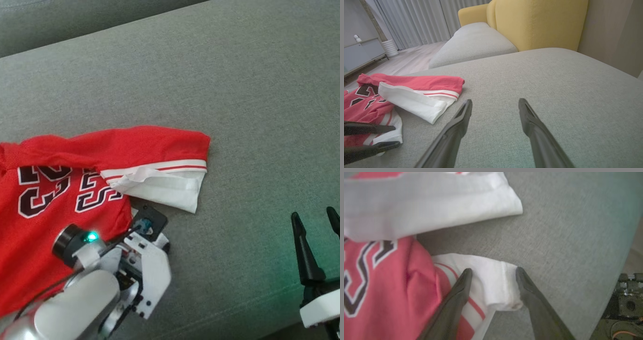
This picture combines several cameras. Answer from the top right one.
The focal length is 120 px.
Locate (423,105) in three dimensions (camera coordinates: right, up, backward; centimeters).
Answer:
(-13.6, -2.3, -22.0)

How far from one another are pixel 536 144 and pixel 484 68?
0.311 m

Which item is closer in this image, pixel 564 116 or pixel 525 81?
pixel 564 116

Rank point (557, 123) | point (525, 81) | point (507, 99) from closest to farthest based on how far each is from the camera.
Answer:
point (557, 123)
point (507, 99)
point (525, 81)

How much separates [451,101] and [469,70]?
147mm

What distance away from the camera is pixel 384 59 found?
2.738 meters

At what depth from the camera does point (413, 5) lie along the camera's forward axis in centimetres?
293.0

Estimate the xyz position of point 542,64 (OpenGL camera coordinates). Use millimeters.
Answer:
(145, 88, -344)

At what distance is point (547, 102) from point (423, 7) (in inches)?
163.13

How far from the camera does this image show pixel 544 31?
575 mm

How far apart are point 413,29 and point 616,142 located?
439.5 centimetres

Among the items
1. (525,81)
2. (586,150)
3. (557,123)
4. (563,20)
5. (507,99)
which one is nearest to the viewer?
(586,150)

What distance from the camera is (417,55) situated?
8.120ft

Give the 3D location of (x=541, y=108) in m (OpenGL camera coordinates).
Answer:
(0.086, -0.028, -0.209)

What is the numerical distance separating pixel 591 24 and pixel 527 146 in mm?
718

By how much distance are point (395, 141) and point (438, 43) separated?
378.1 centimetres

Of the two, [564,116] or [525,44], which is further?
[525,44]

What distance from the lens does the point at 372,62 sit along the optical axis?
8.080 feet

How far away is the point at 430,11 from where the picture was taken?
121.05 inches

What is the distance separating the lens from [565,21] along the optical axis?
1.819 feet

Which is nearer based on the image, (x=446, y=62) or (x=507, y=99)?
(x=507, y=99)

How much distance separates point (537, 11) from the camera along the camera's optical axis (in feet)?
1.721

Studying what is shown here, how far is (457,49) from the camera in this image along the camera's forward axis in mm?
730
